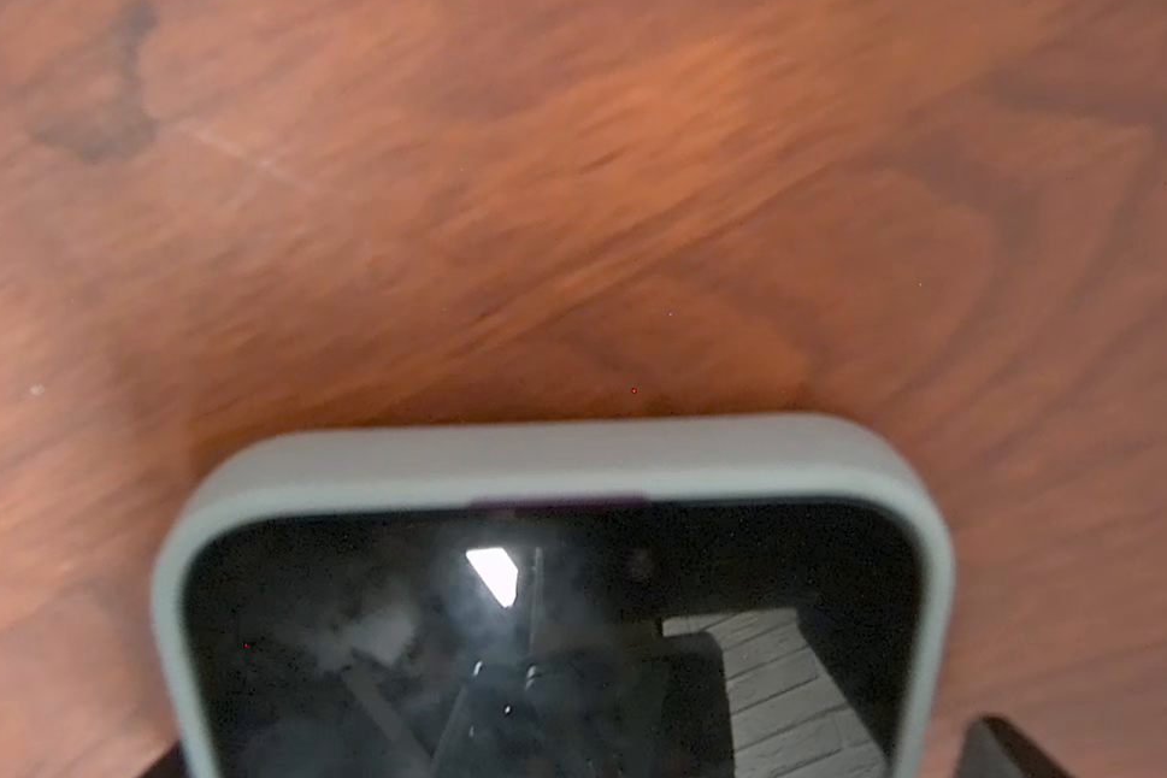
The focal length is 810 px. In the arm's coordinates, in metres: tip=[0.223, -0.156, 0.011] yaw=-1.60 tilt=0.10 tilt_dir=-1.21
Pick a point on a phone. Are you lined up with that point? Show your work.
Phone: pixel (557, 731)
Spot straight below the gripper: (608, 746)
Gap right in the picture ≈ -0.006 m
Gap up in the picture ≈ 0.014 m
Picture right, in the arm's axes = (cos(yaw), sin(yaw)) = (cos(-1.60), sin(-1.60)) = (-0.029, -1.000)
Picture up, in the arm's axes = (-sin(yaw), cos(yaw)) = (1.000, -0.029)
Move = gap right · picture right + gap up · picture up = -0.006 · (-0.029, -1.000) + 0.014 · (1.000, -0.029) = (0.014, 0.006) m
New position = tip + move = (0.223, -0.156) + (0.014, 0.006) = (0.237, -0.150) m
Distance to move = √(0.014² + 0.006²) = 0.015 m
Lined up (within 0.02 m)? 0.015 < 0.02, so yes
